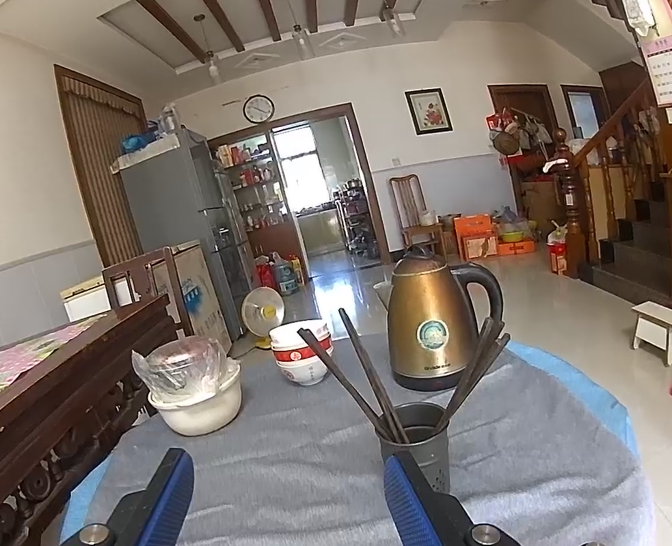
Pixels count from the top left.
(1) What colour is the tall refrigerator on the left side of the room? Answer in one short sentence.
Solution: The refrigerator is grey.
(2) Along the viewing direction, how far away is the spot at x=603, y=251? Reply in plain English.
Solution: Judging by eye, the spot at x=603, y=251 is 2.74 m from the camera.
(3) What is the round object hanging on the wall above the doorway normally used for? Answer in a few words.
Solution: Telling the time
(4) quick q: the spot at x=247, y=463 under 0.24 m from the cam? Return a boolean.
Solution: False
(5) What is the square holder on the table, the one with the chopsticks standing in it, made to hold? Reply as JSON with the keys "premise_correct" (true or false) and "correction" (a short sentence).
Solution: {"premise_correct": false, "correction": "The holder with the chopsticks is round, not square."}
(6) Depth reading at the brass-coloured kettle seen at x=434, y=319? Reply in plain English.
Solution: Relative to the camera, the brass-coloured kettle seen at x=434, y=319 sits at a depth of 0.62 m.
